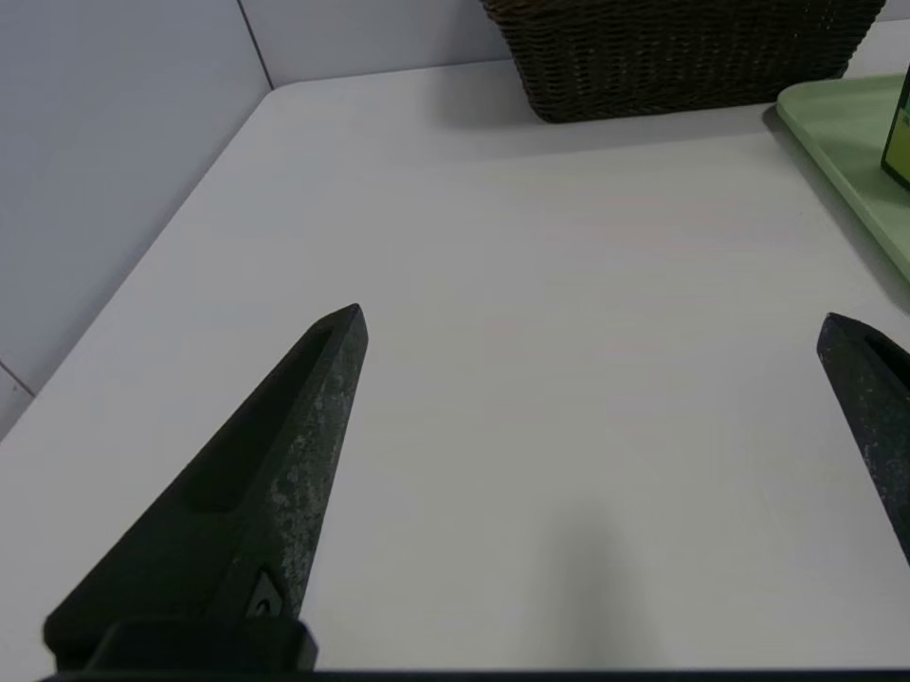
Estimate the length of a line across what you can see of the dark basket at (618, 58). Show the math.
Real size ≈ 23.9 cm
Opposite edges: (515, 61), (847, 61)
Size in pixels = 847 − 515 = 332 px
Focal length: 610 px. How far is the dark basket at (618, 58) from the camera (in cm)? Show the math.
Distance = focal length × real size ÷ size in pixels = 610 × 23.9 ÷ 332 = 43.9 cm
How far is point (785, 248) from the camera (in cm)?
32.5
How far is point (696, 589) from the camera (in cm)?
19.8
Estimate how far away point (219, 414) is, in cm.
28.1
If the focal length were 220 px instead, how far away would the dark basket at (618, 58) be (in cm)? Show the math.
Distance = focal length × real size ÷ size in pixels = 220 × 23.9 ÷ 332 = 15.8 cm
